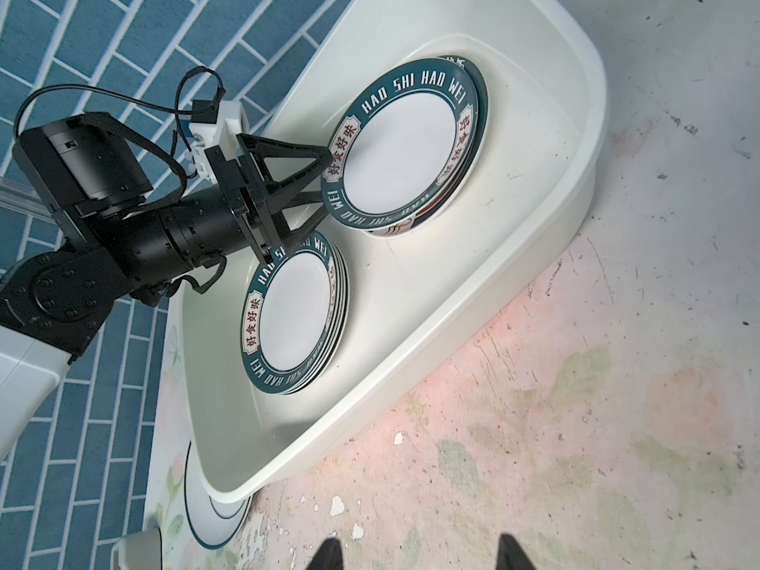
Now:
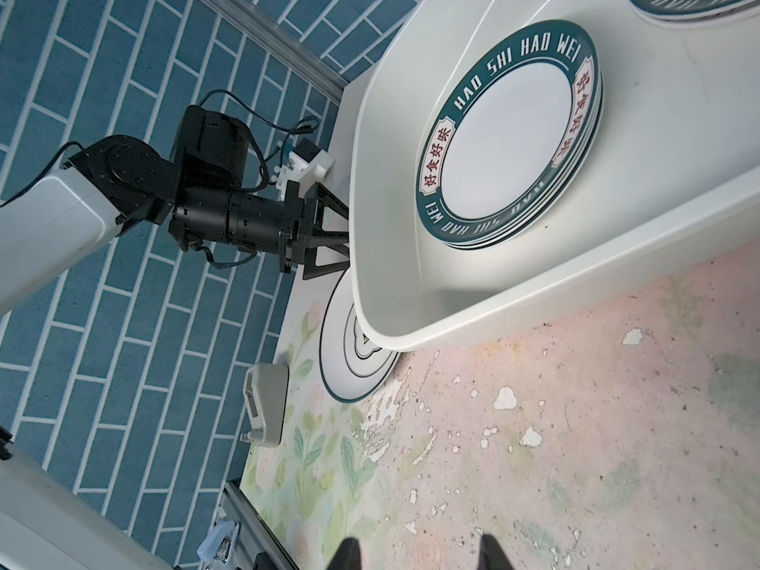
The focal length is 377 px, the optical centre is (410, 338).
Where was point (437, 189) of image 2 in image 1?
[257, 348]
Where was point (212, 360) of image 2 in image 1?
[68, 551]
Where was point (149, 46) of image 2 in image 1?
out of view
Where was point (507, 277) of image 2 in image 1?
[320, 408]
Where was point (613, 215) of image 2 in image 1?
[372, 354]
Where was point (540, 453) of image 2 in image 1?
[364, 542]
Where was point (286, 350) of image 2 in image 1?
[155, 511]
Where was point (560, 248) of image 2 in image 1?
[348, 381]
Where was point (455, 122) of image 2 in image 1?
[262, 294]
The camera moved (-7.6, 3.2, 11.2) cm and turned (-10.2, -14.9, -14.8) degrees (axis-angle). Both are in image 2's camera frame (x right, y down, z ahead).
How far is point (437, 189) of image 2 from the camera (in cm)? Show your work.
Match in image 1: (257, 348)
Lens distortion: small, but non-square pixels can throw off triangulation
Depth: about 37.1 cm
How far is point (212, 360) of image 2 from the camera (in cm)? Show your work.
Match in image 1: (68, 551)
Lens distortion: small, but non-square pixels can throw off triangulation
Depth: about 65.0 cm
